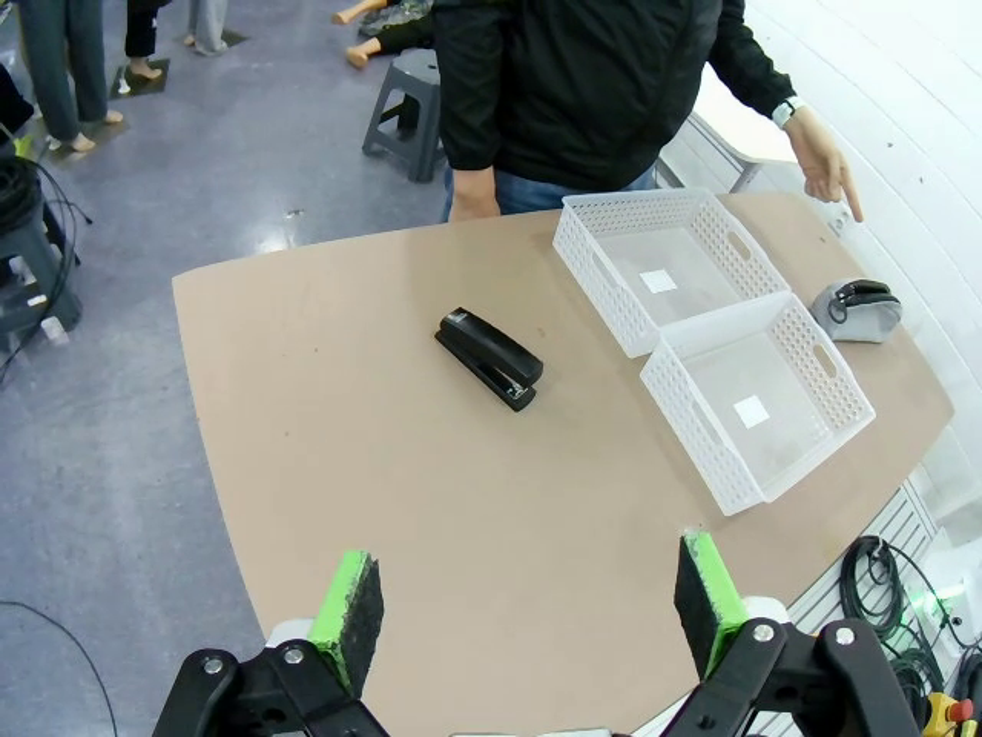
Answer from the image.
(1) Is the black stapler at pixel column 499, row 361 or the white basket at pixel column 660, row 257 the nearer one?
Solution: the black stapler
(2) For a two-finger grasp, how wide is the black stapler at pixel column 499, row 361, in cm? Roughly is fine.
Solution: about 5 cm
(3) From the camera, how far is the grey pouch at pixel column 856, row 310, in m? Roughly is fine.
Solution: about 0.76 m
